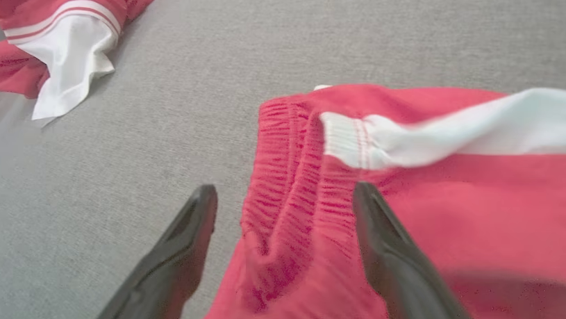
So how far away from us is the waistband at [280, 194] in this picture, in meters? No need to be exact. About 0.14 m
How far back from the lens is point [153, 143], in meters? No need to be exact. About 0.24 m
Point [32, 9] closer than 0.7 m to the lens? (yes/no) Yes
Tell me the depth offset from point [476, 27] to point [44, 308]. (Unit: meters) No need to be exact. About 0.04 m
Distance of point [489, 17] from the lens, in meters? No need to be exact. About 0.17 m
So how far away from us is point [381, 108] in this picture, in meters? No need to be exact. About 0.13 m
What is the depth value of point [159, 58], in meters? No need to be exact. About 0.30 m
